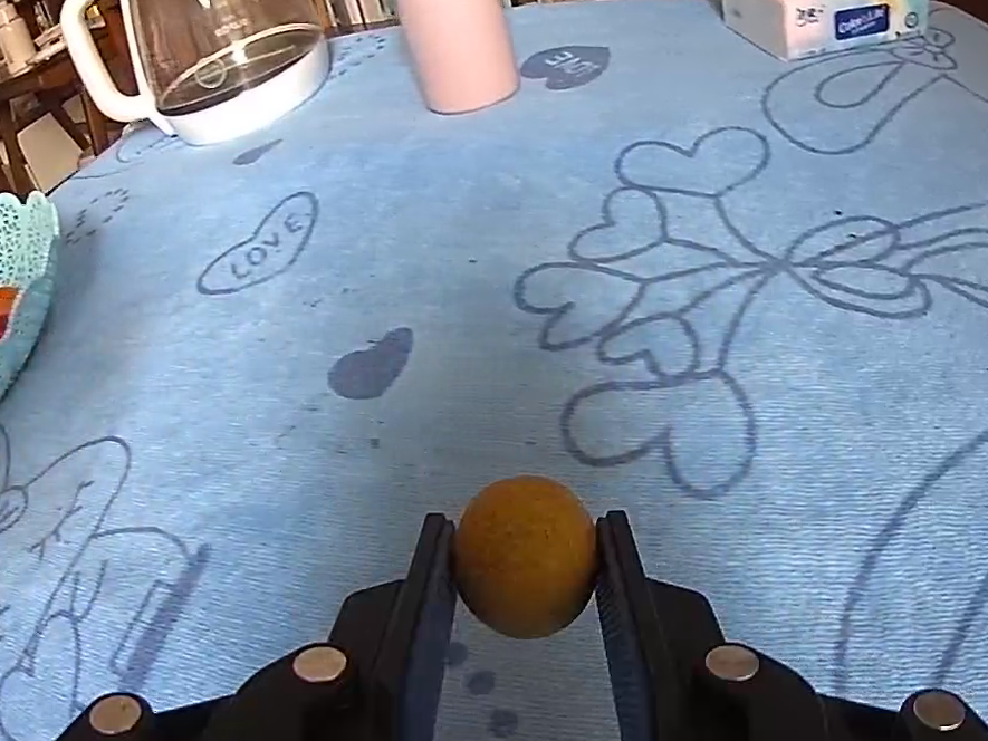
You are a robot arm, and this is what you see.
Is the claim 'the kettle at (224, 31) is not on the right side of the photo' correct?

yes

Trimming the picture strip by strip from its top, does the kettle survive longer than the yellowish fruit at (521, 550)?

no

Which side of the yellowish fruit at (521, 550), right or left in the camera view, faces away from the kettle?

right

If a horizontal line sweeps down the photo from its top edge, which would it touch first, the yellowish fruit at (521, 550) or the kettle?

the kettle

